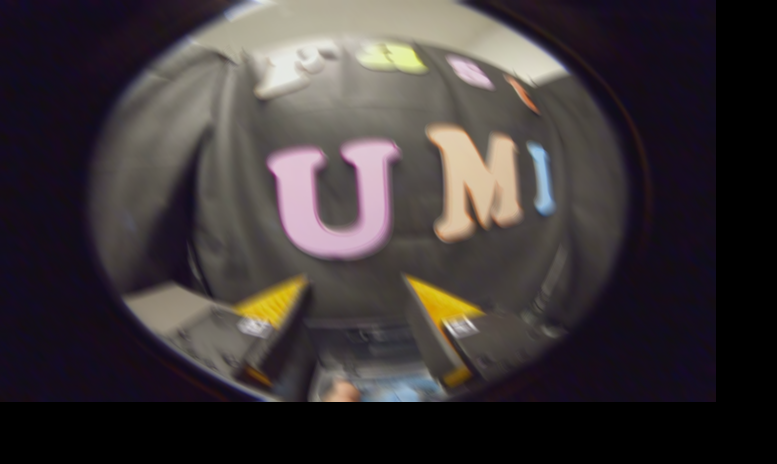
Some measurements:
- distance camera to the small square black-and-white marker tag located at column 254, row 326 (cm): 5.7
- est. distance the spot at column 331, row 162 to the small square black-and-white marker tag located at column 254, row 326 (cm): 38.4
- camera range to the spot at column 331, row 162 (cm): 39.4
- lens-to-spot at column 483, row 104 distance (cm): 38.5
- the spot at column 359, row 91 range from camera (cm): 38.3
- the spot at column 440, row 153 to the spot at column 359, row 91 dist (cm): 27.8
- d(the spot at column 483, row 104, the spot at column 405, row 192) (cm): 43.9
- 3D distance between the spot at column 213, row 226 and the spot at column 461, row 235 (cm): 65.5
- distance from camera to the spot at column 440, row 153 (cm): 37.7
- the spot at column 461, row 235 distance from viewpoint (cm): 39.4
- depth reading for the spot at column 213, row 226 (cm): 38.7
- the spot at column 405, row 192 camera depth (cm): 39.0
